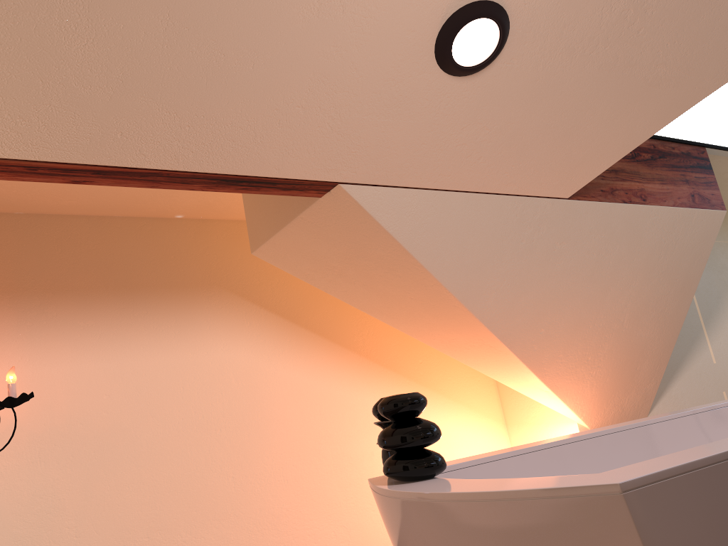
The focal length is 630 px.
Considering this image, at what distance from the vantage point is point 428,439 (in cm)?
145

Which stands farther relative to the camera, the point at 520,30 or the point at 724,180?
the point at 724,180

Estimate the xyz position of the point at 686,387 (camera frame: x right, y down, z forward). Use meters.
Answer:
(2.02, 0.56, 3.95)

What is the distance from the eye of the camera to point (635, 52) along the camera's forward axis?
2.14m

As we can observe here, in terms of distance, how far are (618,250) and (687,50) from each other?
3.10 feet

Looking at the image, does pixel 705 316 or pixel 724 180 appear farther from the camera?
pixel 705 316

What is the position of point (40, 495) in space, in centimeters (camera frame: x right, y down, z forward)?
(-130, 79, 254)

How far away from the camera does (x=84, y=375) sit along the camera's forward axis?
2.73 meters

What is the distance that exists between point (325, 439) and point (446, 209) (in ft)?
4.88

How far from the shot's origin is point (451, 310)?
261 cm

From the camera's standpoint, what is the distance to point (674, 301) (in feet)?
10.9

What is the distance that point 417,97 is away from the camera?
1.91 m

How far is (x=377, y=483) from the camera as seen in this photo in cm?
155

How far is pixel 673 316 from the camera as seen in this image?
3.38m

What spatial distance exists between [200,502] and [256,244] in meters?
1.20

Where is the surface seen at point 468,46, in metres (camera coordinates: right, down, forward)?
(0.30, -0.73, 1.82)

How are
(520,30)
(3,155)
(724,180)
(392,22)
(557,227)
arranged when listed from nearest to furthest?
(3,155) → (392,22) → (520,30) → (557,227) → (724,180)

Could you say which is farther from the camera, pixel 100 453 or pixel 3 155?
pixel 100 453

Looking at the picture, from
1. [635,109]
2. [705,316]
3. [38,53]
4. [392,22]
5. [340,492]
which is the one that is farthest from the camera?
[705,316]

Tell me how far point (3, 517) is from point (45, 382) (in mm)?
541

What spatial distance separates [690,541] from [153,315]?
2.45m

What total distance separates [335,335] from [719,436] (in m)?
1.85

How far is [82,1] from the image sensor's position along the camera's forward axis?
1.37 metres
